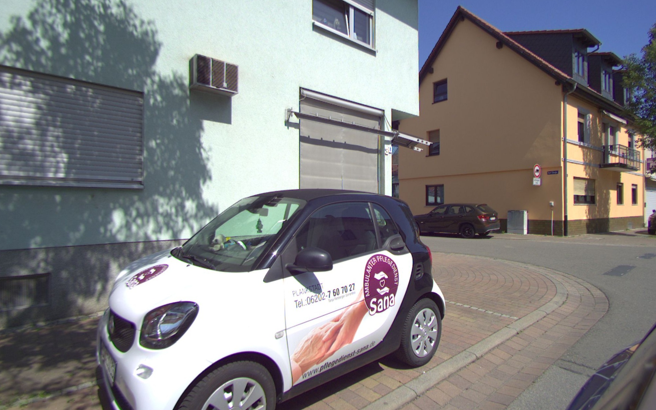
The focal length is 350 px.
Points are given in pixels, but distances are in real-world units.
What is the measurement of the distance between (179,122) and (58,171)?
63.5 inches

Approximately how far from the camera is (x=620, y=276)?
6821 millimetres

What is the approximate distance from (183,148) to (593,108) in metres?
19.9

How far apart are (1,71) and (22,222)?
65.3 inches

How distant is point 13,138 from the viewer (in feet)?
13.0

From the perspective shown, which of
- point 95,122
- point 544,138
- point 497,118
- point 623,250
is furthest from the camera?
point 497,118

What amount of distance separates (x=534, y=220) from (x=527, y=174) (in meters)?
2.11

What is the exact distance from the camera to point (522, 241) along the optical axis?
13.0 meters

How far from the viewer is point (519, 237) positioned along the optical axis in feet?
48.0

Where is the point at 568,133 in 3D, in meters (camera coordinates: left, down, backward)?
(-10.54, -3.02, -15.23)

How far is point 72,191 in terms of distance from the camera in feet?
14.2

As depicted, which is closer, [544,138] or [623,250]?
[623,250]

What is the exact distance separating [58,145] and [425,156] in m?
19.2

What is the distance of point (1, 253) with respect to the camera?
384cm

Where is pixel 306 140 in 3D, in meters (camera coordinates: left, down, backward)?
(0.43, -1.23, -6.81)

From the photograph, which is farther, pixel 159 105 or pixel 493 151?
pixel 493 151

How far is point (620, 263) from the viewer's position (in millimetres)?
8081

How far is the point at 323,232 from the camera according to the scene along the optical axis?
142 inches

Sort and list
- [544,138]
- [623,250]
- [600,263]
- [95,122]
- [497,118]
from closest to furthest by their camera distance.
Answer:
1. [95,122]
2. [600,263]
3. [623,250]
4. [544,138]
5. [497,118]

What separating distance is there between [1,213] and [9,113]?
1109 millimetres

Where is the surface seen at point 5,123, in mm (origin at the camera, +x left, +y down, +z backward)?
(3669, -891, -3920)

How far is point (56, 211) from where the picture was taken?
419cm
